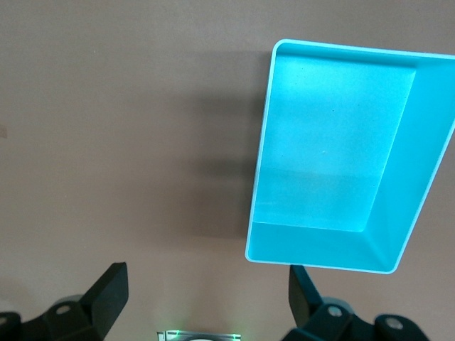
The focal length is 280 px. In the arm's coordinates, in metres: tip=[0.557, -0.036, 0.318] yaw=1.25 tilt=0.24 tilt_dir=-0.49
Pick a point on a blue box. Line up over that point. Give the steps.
Blue box: pixel (357, 126)
Going straight down, the gripper lands at: (228, 140)
Offset right in the picture ≈ 0.213 m
Offset up in the picture ≈ 0.024 m
Picture right, in the arm's axes = (cos(yaw), sin(yaw)) = (cos(1.25), sin(1.25)) = (0.315, 0.949)
Picture up, in the arm's axes = (-sin(yaw), cos(yaw)) = (-0.949, 0.315)
Move = offset right × picture right + offset up × picture up = 0.213 × (0.315, 0.949) + 0.024 × (-0.949, 0.315) = (0.044, 0.210) m
New position = tip + move = (0.557, -0.036) + (0.044, 0.210) = (0.601, 0.174) m
Length of the move = √(0.044² + 0.210²) = 0.215 m
Lined up before the move (within 0.02 m)? 0.215 ≥ 0.02, so no
